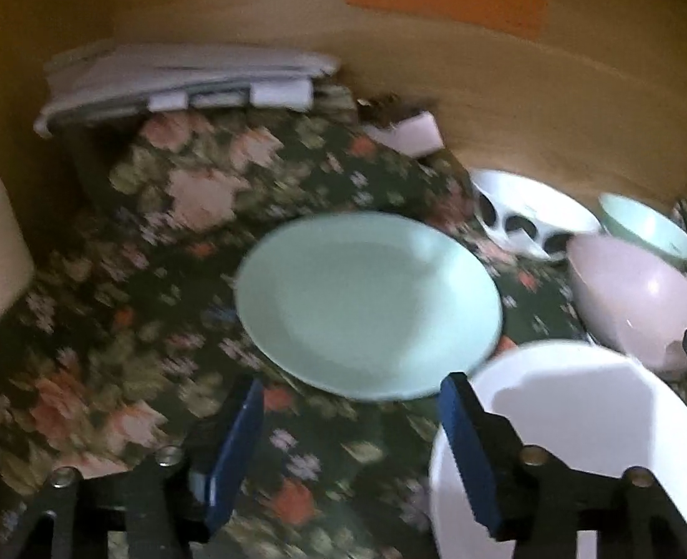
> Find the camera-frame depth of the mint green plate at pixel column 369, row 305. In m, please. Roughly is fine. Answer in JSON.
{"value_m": 0.27}
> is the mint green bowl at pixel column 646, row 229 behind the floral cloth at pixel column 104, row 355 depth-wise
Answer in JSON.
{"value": true}
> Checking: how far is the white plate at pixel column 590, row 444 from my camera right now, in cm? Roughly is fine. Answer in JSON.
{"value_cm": 18}
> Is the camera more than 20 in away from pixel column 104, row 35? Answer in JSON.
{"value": false}
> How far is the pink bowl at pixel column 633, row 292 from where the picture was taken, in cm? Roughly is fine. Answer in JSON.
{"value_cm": 28}
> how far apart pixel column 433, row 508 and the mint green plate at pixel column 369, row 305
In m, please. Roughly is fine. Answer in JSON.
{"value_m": 0.16}
